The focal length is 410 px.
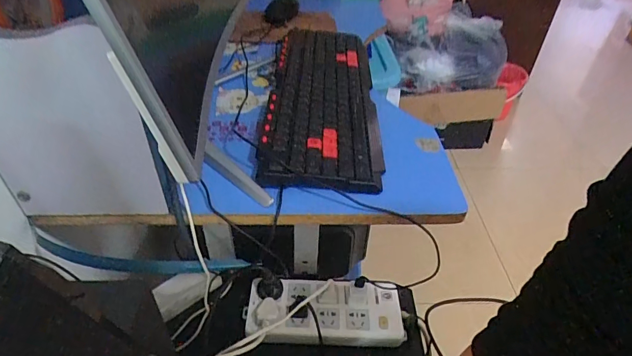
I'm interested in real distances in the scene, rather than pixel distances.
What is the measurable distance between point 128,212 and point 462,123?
1.35 metres

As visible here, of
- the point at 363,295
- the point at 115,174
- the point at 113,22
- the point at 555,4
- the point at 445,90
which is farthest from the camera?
the point at 555,4

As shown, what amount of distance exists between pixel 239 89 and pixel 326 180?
0.27m

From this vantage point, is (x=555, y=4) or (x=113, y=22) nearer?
(x=113, y=22)

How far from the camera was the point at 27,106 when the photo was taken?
340 millimetres

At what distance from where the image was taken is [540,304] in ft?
1.01

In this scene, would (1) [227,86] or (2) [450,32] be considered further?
(2) [450,32]

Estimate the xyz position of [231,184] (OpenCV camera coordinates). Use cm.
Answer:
(-9.9, 0.7, 47.8)

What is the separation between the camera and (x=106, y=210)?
1.402ft

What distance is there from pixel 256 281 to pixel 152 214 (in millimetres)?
235

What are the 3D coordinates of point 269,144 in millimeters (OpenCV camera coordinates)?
(-56, -40, 493)

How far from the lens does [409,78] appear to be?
1.41m

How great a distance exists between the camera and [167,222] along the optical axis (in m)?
0.44

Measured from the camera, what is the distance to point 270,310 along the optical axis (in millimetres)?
571

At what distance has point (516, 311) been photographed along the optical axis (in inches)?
12.28

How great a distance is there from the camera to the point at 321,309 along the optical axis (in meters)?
0.60

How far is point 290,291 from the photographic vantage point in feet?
2.01

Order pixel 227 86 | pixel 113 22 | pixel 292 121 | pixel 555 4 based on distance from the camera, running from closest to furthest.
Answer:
pixel 113 22 → pixel 292 121 → pixel 227 86 → pixel 555 4

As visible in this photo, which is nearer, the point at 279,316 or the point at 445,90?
the point at 279,316

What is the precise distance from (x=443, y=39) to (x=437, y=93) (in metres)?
0.20

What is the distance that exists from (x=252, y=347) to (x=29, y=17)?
44.4 cm

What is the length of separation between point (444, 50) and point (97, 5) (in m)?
1.40

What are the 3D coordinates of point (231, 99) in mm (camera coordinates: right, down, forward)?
(-129, -119, 621)
